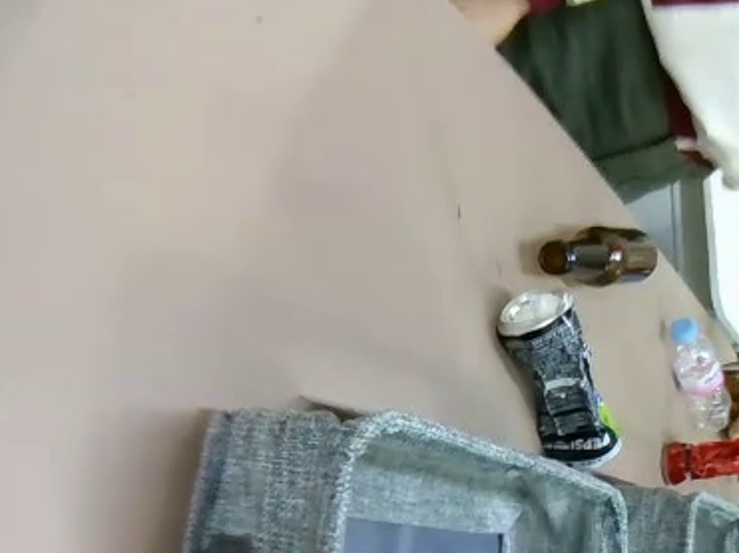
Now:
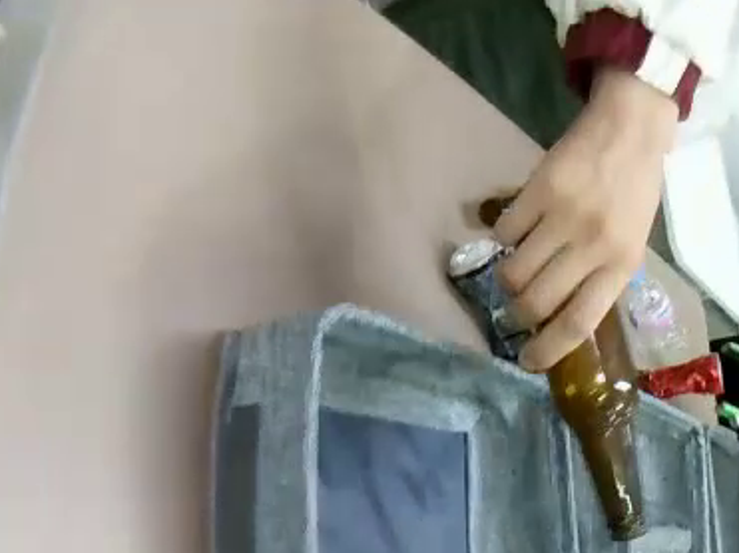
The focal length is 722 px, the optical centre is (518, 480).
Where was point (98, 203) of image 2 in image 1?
[43, 218]
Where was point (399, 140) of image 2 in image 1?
[455, 158]
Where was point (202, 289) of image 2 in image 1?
[183, 349]
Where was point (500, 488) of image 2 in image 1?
out of view
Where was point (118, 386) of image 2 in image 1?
[53, 494]
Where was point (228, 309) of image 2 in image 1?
[217, 378]
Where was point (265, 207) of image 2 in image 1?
[281, 235]
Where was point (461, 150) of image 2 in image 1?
[522, 176]
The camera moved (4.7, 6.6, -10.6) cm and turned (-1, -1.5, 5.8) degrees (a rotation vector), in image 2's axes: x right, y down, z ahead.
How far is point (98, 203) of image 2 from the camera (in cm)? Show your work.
Same point in image 1: (43, 218)
Lens distortion: too large to triangulate
Estimated depth ≈ 32.1 cm
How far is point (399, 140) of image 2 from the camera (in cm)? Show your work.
Same point in image 1: (455, 158)
Lens distortion: too large to triangulate
Estimated depth ≈ 55.5 cm
